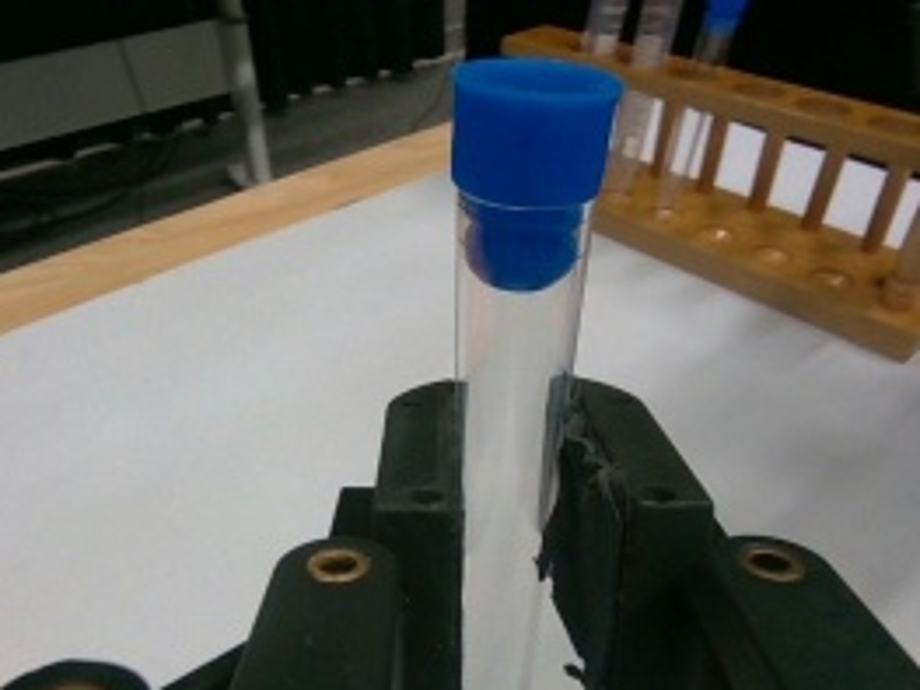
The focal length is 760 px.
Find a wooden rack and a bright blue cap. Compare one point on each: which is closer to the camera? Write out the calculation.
Wooden rack: at (872, 288), depth: about 34.0 cm
Bright blue cap: at (533, 103), depth: about 5.7 cm
Comparison: 5.7 < 34.0
Closer to the camera: bright blue cap
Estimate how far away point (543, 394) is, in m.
0.075
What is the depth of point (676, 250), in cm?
37.9
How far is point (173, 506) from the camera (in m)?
0.266
